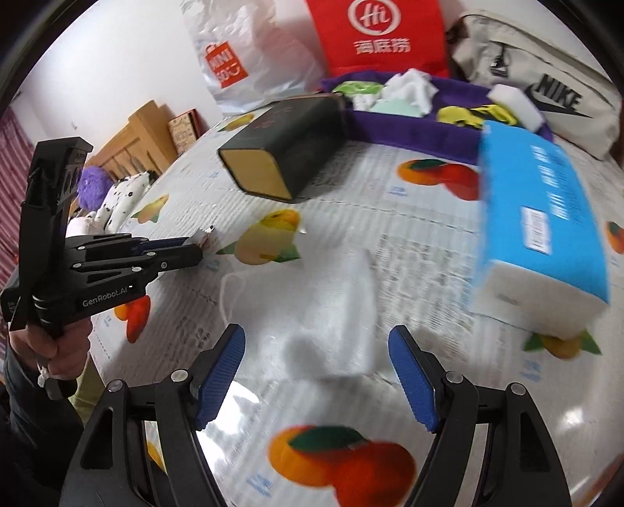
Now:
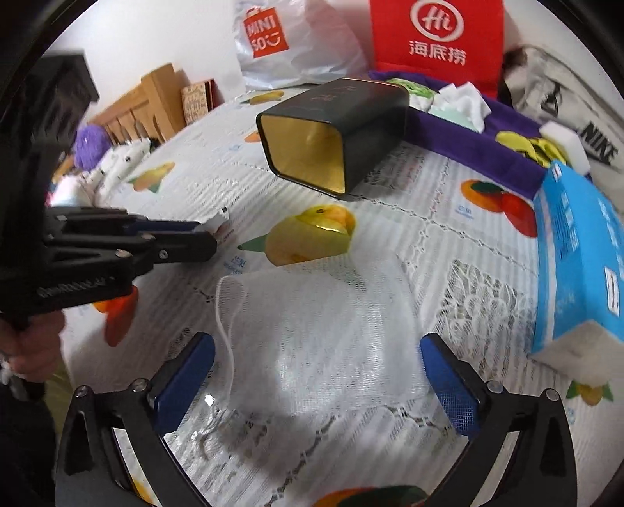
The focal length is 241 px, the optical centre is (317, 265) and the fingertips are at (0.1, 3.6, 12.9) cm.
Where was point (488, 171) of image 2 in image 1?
[427, 149]
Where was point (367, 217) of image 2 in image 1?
[310, 214]
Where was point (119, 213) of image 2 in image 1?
[125, 238]
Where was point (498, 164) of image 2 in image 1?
[432, 140]
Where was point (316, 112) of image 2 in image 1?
[255, 140]
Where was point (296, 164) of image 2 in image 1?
[255, 182]
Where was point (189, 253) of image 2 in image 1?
[183, 261]
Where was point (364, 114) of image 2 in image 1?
[293, 133]
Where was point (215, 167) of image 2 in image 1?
[199, 194]
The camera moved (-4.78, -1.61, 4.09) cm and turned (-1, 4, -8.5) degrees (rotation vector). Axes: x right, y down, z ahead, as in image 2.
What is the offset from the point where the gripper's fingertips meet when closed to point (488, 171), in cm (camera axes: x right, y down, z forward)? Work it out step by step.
Match in image 1: (427, 149)
Lens distortion: too large to triangulate
Estimated depth ≈ 17.5 cm
Right of the camera ≈ 16.5 cm
Down from the camera ≈ -9.0 cm
Offset = (right, down, depth) − fingertips = (16.5, -9.0, 17.5) − (0.1, 3.6, 12.9) = (16.4, -12.6, 4.6) cm
Between the fingers? no
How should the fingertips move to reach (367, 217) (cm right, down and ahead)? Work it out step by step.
Match in image 1: (310, 214)
Lens distortion: small
With the camera's turn undone = (310, 214) rotated by (1, -4, 8.5) degrees = (301, 208)
Parallax in x = 301 − 367 = -66 px
Pixels from centre = 301 − 317 = -16 px
Depth = (focal length × move right − pixels from centre × move ahead) / parallax = (241 × (-4.78) − (-16) × 4.09) / (-66) = (-1151.98 − (-65.44)) / (-66) = -1086.54 / (-66) = 16.5 cm
Right of the camera ≈ 3.5 cm
Down from the camera ≈ -3.4 cm
Offset = (right, down, depth) − fingertips = (3.5, -3.4, 16.5) − (0.1, 3.6, 12.9) = (3.4, -7.0, 3.6) cm
Between the fingers? no
